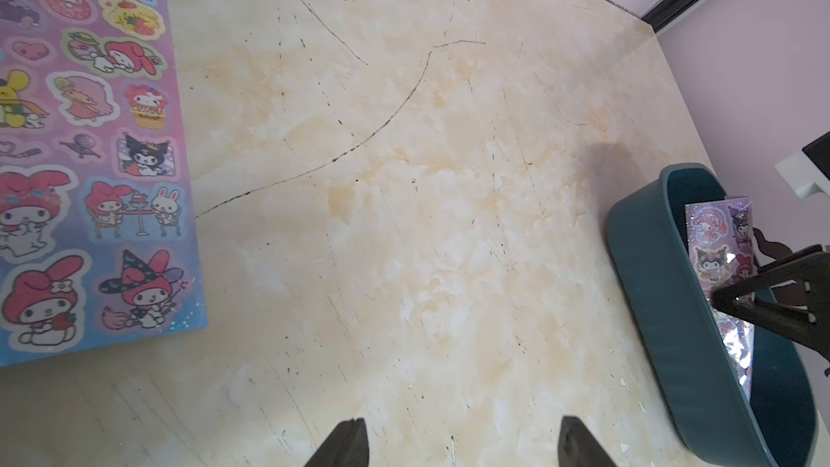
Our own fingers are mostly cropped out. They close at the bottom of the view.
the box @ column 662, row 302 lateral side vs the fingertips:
right
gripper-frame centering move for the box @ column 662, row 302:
right by 17 cm and down by 10 cm
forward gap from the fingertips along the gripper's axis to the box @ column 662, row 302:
18 cm
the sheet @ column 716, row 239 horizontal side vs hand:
right
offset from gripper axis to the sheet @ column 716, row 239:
right by 23 cm and down by 6 cm
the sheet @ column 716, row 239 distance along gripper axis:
22 cm
